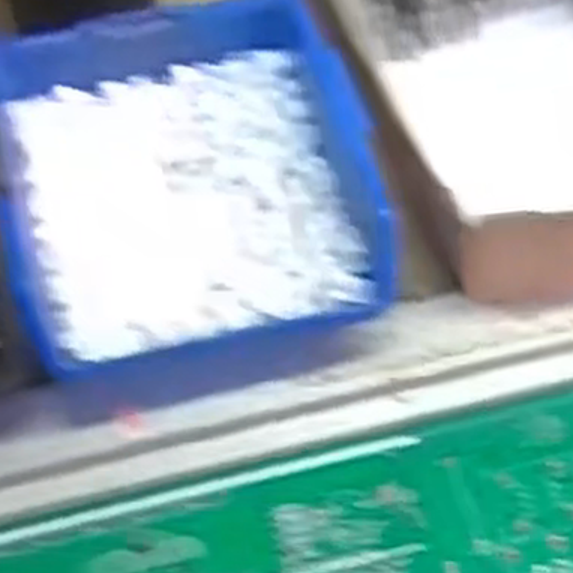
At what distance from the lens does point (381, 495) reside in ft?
1.209

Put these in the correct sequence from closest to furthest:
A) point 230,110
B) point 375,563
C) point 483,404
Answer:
point 375,563 → point 483,404 → point 230,110

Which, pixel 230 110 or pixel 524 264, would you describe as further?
pixel 230 110

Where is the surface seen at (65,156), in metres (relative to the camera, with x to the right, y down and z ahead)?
(-0.078, -0.046, 0.431)

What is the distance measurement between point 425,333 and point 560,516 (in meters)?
0.078

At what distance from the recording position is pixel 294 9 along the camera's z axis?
0.429 m

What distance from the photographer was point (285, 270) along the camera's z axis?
1.306 ft

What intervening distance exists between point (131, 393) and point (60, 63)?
129mm

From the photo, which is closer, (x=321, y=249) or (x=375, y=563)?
(x=375, y=563)

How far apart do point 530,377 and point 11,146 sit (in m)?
0.198

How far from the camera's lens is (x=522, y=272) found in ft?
1.302

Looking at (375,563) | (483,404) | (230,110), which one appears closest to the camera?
(375,563)

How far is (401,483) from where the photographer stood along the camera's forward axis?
1.216 feet

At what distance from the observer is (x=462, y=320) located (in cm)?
40.2

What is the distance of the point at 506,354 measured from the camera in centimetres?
39.7

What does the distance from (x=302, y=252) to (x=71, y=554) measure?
125mm

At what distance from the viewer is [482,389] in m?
0.393

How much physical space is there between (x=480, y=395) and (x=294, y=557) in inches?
3.38

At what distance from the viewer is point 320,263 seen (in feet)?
1.301

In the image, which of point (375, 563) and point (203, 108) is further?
point (203, 108)

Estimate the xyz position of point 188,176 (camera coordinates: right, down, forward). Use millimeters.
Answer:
(-35, -39, 428)

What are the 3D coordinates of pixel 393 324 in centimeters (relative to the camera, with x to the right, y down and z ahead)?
(3.6, 1.3, 40.0)

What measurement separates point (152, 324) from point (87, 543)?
73mm
